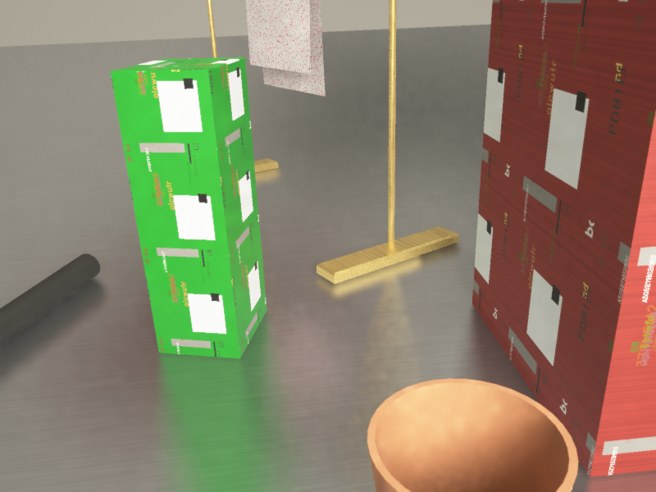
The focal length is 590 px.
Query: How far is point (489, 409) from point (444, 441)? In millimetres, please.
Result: 26 mm
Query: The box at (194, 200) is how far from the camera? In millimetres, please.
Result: 395 mm
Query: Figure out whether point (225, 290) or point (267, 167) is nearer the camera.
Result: Point (225, 290)
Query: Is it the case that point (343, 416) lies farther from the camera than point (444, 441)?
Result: Yes
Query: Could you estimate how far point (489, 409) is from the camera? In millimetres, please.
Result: 255 mm
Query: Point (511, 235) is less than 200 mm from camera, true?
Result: No
